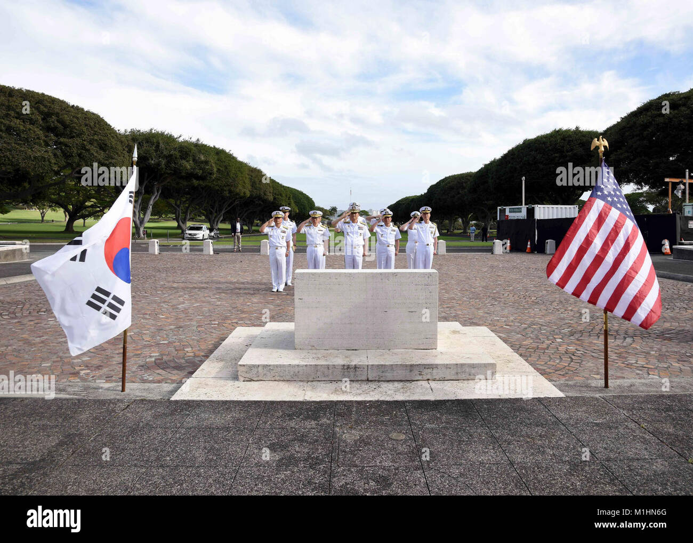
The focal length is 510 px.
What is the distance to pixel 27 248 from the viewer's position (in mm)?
20500

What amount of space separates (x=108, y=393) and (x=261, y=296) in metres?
6.65

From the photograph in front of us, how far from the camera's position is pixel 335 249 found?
101ft

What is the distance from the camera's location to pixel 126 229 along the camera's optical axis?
4.57 metres

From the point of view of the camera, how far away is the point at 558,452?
11.5ft

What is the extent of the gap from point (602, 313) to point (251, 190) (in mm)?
59169

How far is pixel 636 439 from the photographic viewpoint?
3705mm

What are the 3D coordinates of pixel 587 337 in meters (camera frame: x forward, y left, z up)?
(7.18, -3.38, -0.92)

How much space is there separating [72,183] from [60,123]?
46.4ft

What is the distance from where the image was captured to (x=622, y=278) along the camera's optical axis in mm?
4574

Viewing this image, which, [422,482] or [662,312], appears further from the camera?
[662,312]

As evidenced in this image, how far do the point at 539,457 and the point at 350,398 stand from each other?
1708 mm

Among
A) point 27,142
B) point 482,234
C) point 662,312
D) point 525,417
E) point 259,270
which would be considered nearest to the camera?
point 525,417

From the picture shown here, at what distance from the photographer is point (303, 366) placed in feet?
16.7

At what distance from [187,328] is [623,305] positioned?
5872 millimetres

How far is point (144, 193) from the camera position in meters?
47.9

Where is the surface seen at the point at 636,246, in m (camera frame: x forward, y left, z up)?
(4.59, -2.59, 0.22)

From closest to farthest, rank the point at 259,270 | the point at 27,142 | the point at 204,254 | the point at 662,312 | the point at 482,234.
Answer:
the point at 662,312 → the point at 259,270 → the point at 204,254 → the point at 27,142 → the point at 482,234

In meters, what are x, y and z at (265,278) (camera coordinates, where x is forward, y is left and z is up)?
(15.01, 2.38, -0.20)

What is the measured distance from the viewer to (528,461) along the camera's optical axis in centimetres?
339
